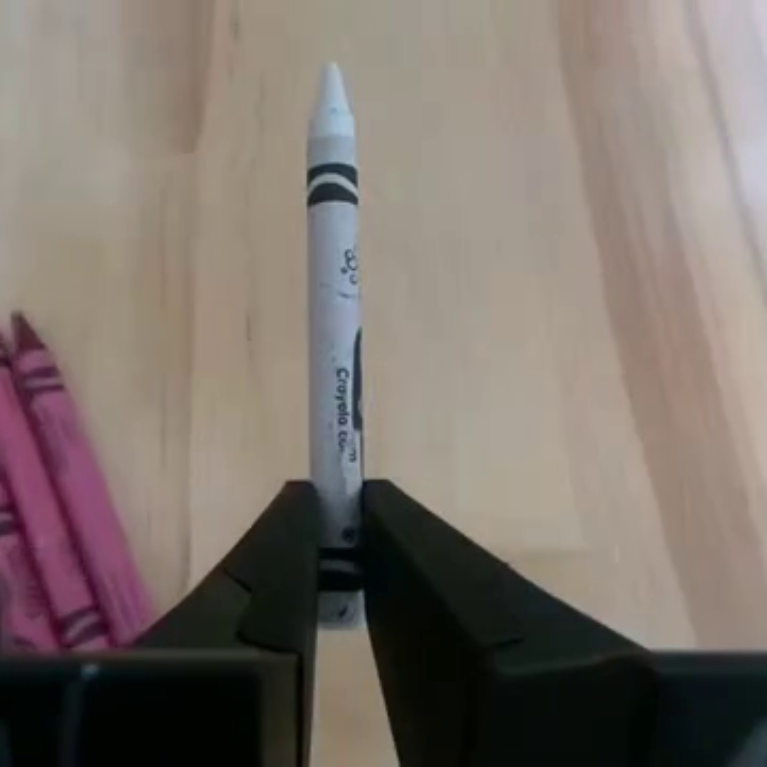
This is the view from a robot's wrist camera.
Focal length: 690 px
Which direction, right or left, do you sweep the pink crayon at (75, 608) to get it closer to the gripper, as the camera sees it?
Right.

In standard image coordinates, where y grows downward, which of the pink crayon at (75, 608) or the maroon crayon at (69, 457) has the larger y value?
The pink crayon.

